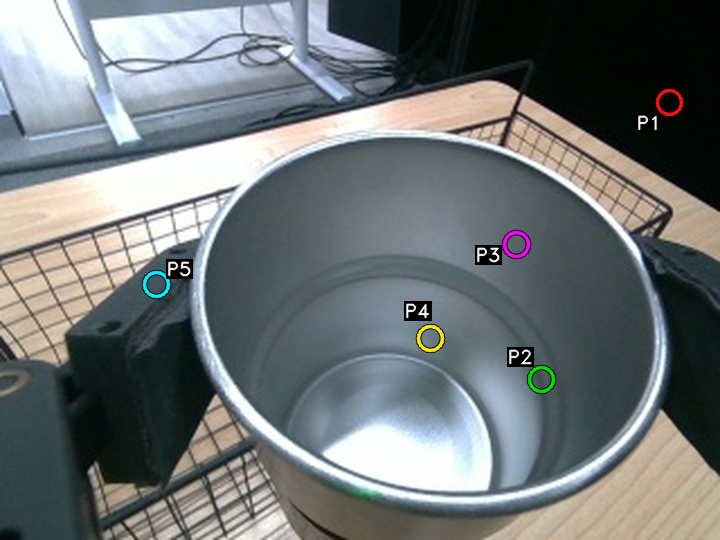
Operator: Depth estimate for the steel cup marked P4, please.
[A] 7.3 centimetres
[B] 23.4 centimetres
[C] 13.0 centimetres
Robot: C
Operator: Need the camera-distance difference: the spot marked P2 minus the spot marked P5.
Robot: 2.7 centimetres
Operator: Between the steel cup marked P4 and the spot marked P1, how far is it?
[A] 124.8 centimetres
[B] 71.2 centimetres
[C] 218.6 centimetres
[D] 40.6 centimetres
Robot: A
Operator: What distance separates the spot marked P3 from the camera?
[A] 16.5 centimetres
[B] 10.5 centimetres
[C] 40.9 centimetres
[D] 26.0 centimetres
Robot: B
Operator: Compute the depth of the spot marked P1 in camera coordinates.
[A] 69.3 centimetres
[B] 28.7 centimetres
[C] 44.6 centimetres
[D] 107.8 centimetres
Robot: D
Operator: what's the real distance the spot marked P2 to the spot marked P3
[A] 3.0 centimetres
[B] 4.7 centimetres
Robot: A
